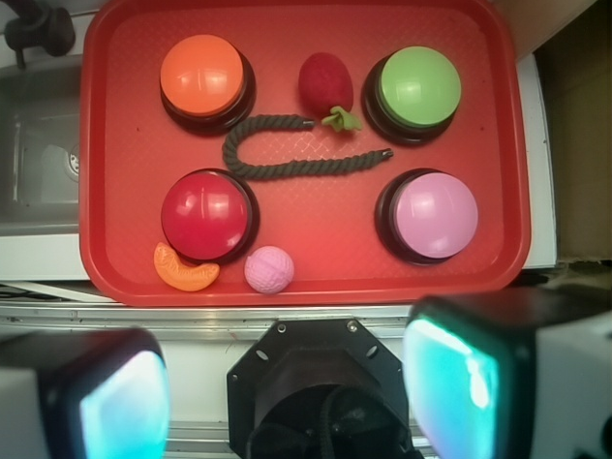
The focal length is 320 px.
From the camera's viewpoint, the farther of the orange button located at (200, 76) and the red tray located at (489, 141) is the red tray.
The camera is separated from the point at (391, 45) by 31 centimetres.
The point at (42, 279) appears at a camera distance of 27 centimetres.
As far as I can tell, the point at (149, 232) is 28 centimetres from the camera.
As the crow flies, the red tray located at (489, 141) to the orange button located at (200, 76) is 27 centimetres.
In camera coordinates, the point at (177, 53) has a depth of 26 centimetres.
